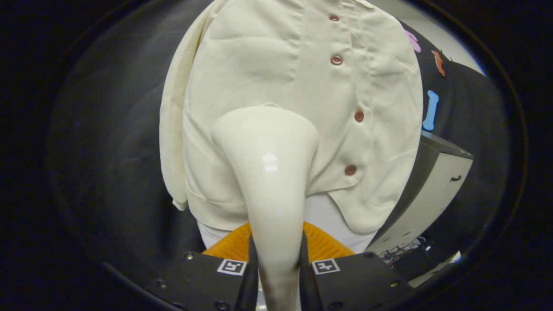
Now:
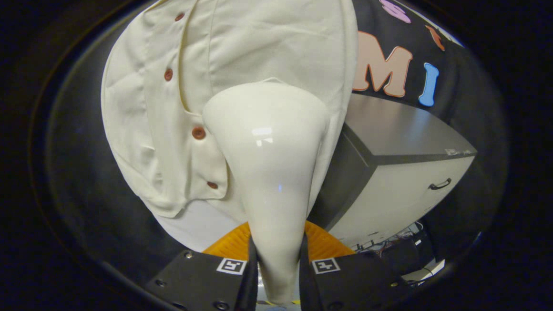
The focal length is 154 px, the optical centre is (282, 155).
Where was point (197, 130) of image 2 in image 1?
[356, 111]
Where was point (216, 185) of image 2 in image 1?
[355, 171]
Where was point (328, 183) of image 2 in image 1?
hidden
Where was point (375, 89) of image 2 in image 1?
hidden
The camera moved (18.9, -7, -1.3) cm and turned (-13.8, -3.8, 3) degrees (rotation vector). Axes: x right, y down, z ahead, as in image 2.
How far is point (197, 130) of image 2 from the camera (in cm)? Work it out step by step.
Match in image 1: (356, 111)
Lens distortion: too large to triangulate
Estimated depth ≈ 14.9 cm
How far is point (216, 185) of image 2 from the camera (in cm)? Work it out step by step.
Match in image 1: (355, 171)
Lens distortion: too large to triangulate
Estimated depth ≈ 18.4 cm
